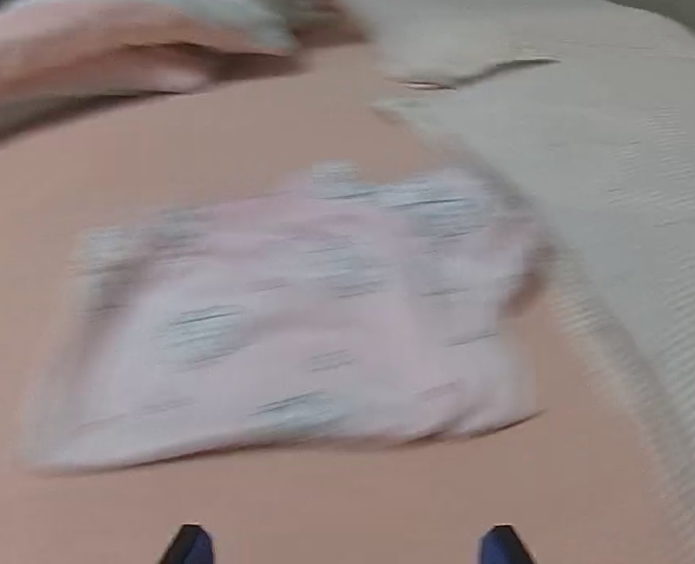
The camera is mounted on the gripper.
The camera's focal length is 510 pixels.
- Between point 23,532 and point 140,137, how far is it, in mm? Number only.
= 395
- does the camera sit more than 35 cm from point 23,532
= no
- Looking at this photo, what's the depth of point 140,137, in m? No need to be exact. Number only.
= 0.48
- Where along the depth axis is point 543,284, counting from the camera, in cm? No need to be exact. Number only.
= 28
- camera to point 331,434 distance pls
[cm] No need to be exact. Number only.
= 22
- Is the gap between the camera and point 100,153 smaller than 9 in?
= no
